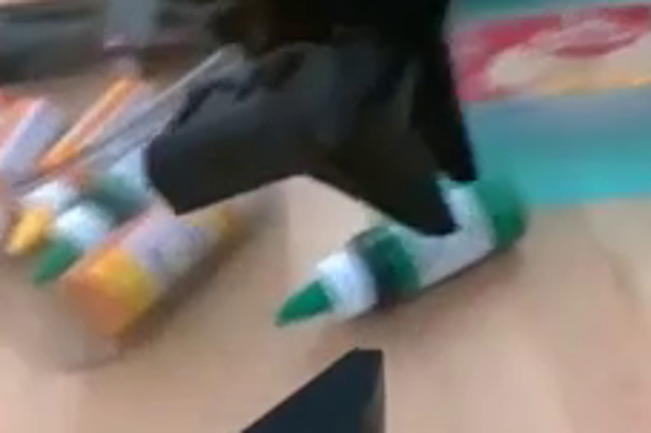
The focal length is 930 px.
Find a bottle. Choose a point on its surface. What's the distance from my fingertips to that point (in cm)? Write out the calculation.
Where the fingertips would meet: pixel (538, 392), depth ≈ 10.9 cm
Bottle: pixel (397, 262), depth ≈ 39.6 cm
Ahead = object depth - fingertip depth = 39.6 - 10.9 = 28.7 cm
Right of the fingertips ≈ -3.2 cm
Down from the fingertips ≈ -0.6 cm
Distance = √(ahead² + right² + down²) = √(28.7² + (-3.2)² + (-0.6)²) = 28.9 cm
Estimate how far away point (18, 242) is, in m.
0.417
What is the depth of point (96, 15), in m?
0.586
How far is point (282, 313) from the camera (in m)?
0.390
